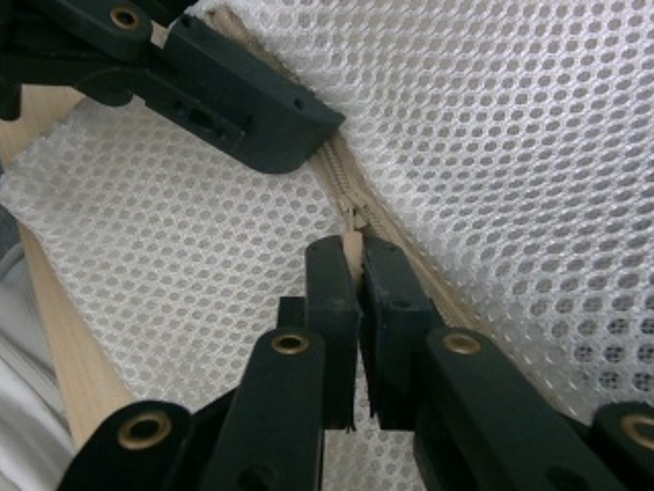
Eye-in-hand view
1. does the spot at pixel (154, 62) exceed 1.9 inches in distance from the camera
yes
2. depth from camera for the spot at pixel (608, 361)
3.7 inches
3. is the spot at pixel (195, 424) nearer to camera compared to the spot at pixel (21, 467)
yes
4. Is the spot at pixel (612, 197) more remote from the camera than the spot at pixel (109, 23)?
yes
